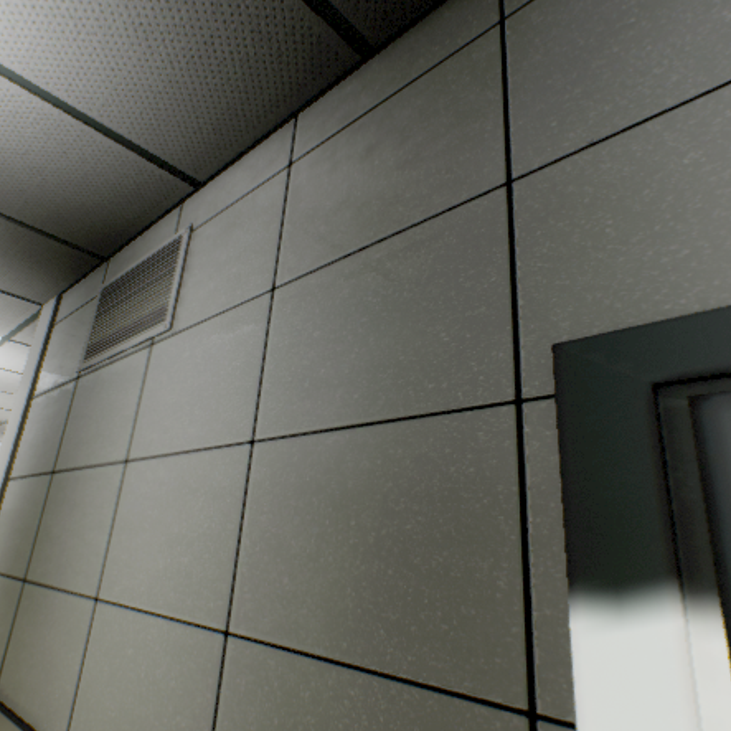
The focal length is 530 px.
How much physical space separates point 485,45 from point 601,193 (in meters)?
0.60

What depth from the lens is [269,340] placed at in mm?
1591

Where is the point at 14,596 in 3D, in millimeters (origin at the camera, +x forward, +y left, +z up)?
(2422, 1626, -1067)

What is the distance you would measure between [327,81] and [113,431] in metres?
1.60

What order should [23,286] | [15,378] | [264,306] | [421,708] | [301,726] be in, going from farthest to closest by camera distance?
[15,378]
[23,286]
[264,306]
[301,726]
[421,708]

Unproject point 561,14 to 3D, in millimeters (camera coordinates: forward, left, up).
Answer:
(1174, -436, 782)

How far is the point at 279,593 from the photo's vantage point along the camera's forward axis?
4.09ft

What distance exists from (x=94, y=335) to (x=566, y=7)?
8.04 ft

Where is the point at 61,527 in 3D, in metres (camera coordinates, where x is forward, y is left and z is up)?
(2.28, 1.32, -0.70)

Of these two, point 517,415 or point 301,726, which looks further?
point 301,726

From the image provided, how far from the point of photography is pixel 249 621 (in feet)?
4.22

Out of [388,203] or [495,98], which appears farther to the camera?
[388,203]

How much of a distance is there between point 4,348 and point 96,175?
3038 millimetres

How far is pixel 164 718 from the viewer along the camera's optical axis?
140 centimetres

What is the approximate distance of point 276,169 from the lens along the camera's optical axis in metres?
1.89

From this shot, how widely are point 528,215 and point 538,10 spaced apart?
55 centimetres

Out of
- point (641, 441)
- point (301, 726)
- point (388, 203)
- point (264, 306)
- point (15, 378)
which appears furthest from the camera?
point (15, 378)

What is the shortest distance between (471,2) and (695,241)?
0.99 m

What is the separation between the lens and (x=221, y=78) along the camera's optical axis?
5.74ft

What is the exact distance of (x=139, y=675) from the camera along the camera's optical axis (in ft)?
5.05

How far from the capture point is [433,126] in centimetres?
136

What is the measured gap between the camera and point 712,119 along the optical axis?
88cm

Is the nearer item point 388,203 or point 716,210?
point 716,210
